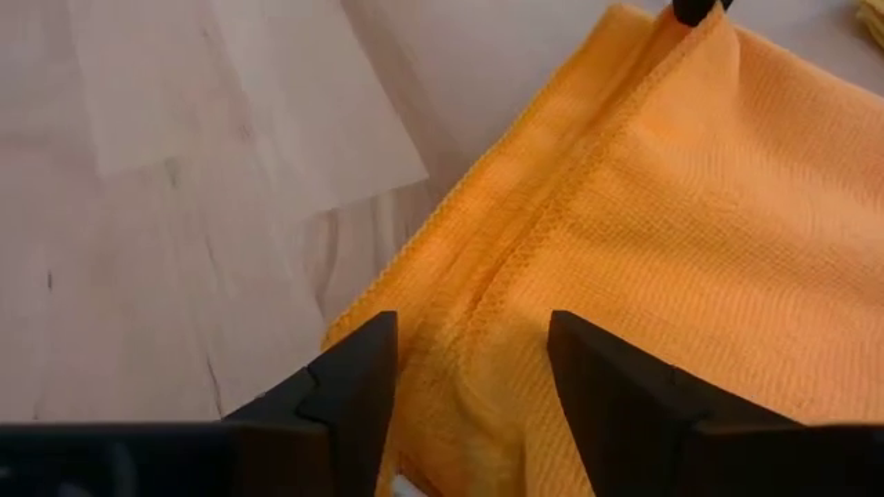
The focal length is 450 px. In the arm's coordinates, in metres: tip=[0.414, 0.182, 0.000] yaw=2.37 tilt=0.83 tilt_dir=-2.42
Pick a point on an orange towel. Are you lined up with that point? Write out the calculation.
Orange towel: pixel (667, 209)
Spot straight below the gripper: (484, 327)
Gap right in the picture: about 0.050 m
Gap up in the picture: about 0.032 m
Picture right, in the arm's axes = (cos(yaw), sin(yaw)) = (cos(2.37), sin(2.37)) = (-0.717, 0.697)
Picture up, in the arm's axes = (-sin(yaw), cos(yaw)) = (-0.697, -0.717)
Move = gap right * picture right + gap up * picture up = 0.050 * (-0.717, 0.697) + 0.032 * (-0.697, -0.717) = (-0.058, 0.012) m
Target = tip + move = (0.414, 0.182) + (-0.058, 0.012) = (0.356, 0.194) m
Distance to move = sqrt((-0.058)^2 + 0.012^2) = 0.059 m
Lined up (within 0.02 m)? 0.059 >= 0.02, so no
